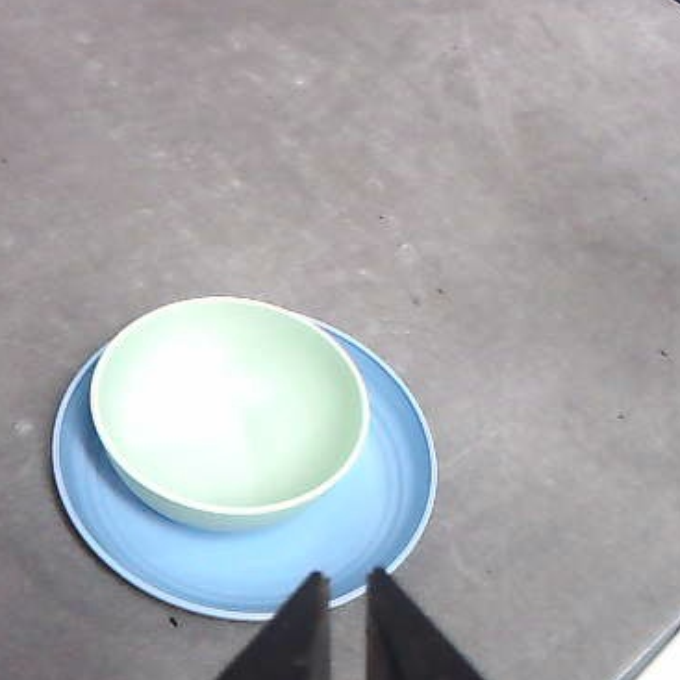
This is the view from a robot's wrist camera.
> Would you mind estimating how wide the green bowl near [230, 410] is?
0.142 m
> Checking: how far is the blue plate near [365, 523] from my camera right now?
0.452 m
